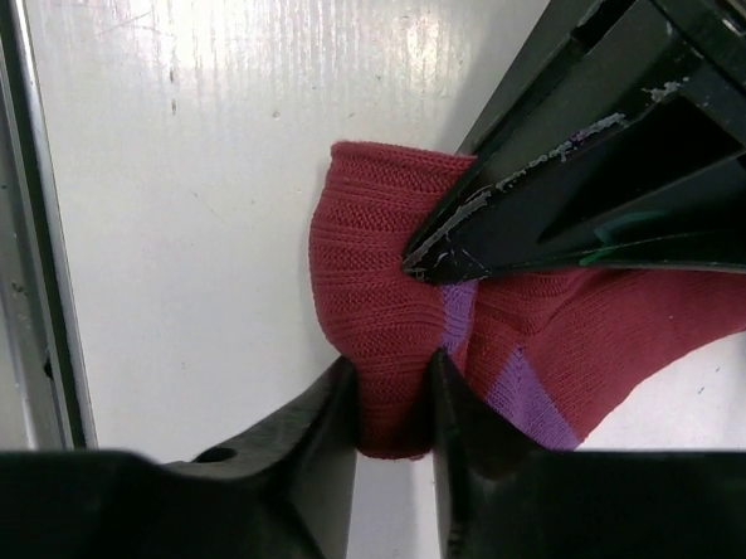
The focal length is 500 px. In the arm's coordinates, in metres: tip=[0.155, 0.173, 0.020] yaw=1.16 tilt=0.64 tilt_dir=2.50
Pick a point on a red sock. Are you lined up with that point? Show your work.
Red sock: pixel (379, 290)
Spot straight below the gripper: (395, 361)
Gap right in the picture ≈ -0.005 m
Gap up in the picture ≈ 0.025 m
Picture right, in the arm's axes = (cos(yaw), sin(yaw)) = (cos(1.16), sin(1.16)) = (0.399, 0.917)
Picture up, in the arm's axes = (-sin(yaw), cos(yaw)) = (-0.917, 0.399)
Move = gap right · picture right + gap up · picture up = -0.005 · (0.399, 0.917) + 0.025 · (-0.917, 0.399) = (-0.025, 0.005) m
New position = tip + move = (0.155, 0.173) + (-0.025, 0.005) = (0.130, 0.178) m
Distance to move = √((-0.025)² + 0.005²) = 0.025 m
Lined up (within 0.02 m)? 0.025 ≥ 0.02, so no
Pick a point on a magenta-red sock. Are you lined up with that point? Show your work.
Magenta-red sock: pixel (379, 265)
Spot straight below the gripper: (395, 361)
Gap right in the picture ≈ -0.005 m
Gap up in the picture ≈ 0.032 m
Picture right, in the arm's axes = (cos(yaw), sin(yaw)) = (cos(1.16), sin(1.16)) = (0.399, 0.917)
Picture up, in the arm's axes = (-sin(yaw), cos(yaw)) = (-0.917, 0.399)
Move = gap right · picture right + gap up · picture up = -0.005 · (0.399, 0.917) + 0.032 · (-0.917, 0.399) = (-0.031, 0.008) m
New position = tip + move = (0.155, 0.173) + (-0.031, 0.008) = (0.124, 0.181) m
Distance to move = √((-0.031)² + 0.008²) = 0.032 m
Lined up (within 0.02 m)? 0.032 ≥ 0.02, so no
